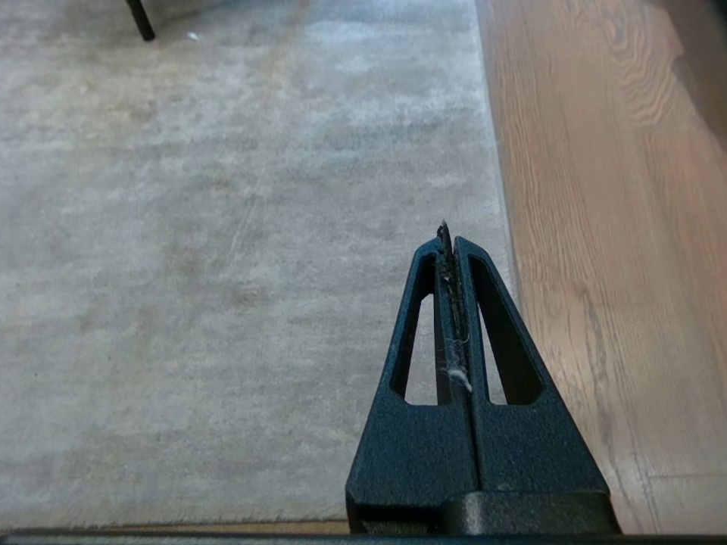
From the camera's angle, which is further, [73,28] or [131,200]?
[73,28]

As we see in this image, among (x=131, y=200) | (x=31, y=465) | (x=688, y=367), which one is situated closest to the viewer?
(x=688, y=367)

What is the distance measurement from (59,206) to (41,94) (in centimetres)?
33.1

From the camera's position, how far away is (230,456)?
0.705 m

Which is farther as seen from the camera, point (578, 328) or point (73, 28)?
point (73, 28)

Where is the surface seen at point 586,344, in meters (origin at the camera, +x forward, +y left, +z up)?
(0.717, -0.340, -0.109)

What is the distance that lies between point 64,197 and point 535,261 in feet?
2.844

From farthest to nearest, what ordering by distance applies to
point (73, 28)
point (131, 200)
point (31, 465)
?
1. point (73, 28)
2. point (131, 200)
3. point (31, 465)

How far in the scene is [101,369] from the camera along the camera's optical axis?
2.618ft

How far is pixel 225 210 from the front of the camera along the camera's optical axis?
915 millimetres

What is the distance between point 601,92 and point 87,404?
106.9 cm

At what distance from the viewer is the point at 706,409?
0.647 meters

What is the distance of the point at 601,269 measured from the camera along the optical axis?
2.533 feet

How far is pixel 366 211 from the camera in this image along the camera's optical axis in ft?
2.871

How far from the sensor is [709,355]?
682 millimetres

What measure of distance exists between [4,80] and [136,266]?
63.4cm

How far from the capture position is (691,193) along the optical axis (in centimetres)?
81.8

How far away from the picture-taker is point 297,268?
836mm

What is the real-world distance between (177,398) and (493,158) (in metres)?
0.668

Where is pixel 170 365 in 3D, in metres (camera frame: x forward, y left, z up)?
(0.785, 0.293, -0.144)

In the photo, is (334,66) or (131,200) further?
(334,66)

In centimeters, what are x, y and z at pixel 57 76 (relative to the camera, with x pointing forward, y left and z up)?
(114.5, 66.5, 43.0)

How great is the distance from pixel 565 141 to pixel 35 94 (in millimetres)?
1112
